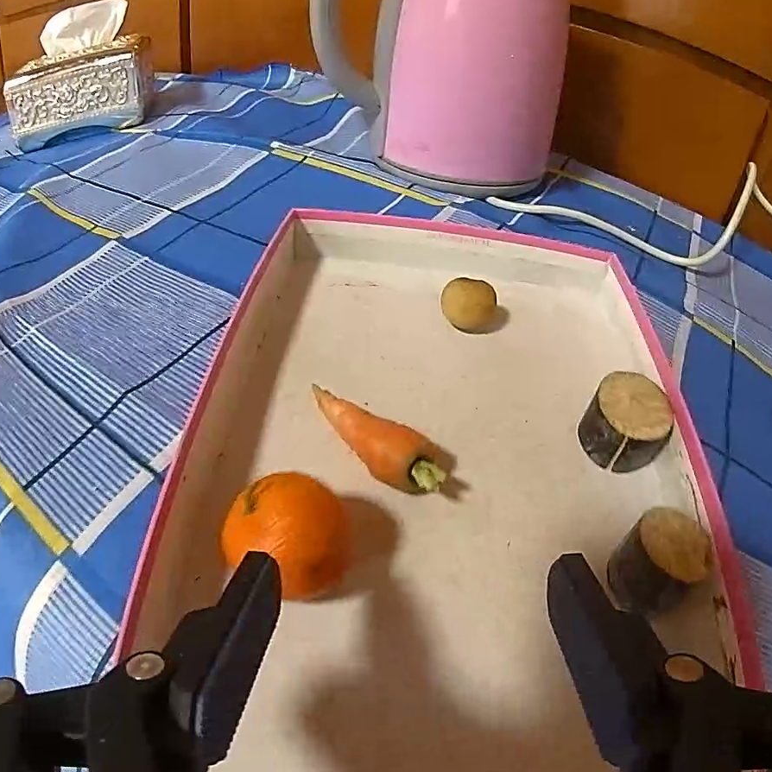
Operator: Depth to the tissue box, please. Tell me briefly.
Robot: Somewhere near 398mm.
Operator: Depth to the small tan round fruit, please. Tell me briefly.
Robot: Somewhere near 242mm.
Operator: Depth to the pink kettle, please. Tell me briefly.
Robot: Somewhere near 275mm.
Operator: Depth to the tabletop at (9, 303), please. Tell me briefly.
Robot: Somewhere near 239mm.
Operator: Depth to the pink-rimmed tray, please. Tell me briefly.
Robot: Somewhere near 232mm.
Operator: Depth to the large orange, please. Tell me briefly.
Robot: Somewhere near 141mm.
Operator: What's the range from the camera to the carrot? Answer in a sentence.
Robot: The camera is 183mm from the carrot.
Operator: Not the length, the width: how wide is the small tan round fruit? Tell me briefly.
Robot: Somewhere near 27mm.
